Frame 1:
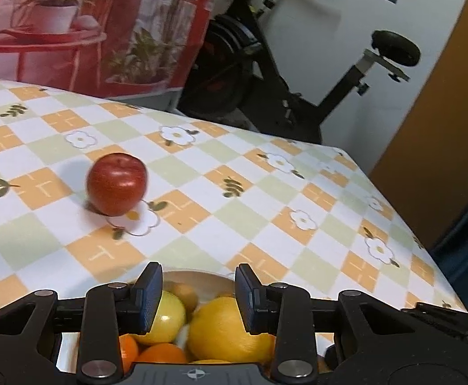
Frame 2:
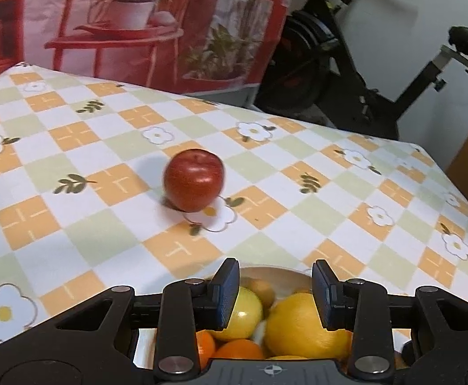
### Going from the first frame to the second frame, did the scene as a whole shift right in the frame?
yes

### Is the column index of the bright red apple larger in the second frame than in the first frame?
yes

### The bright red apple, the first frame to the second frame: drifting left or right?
right

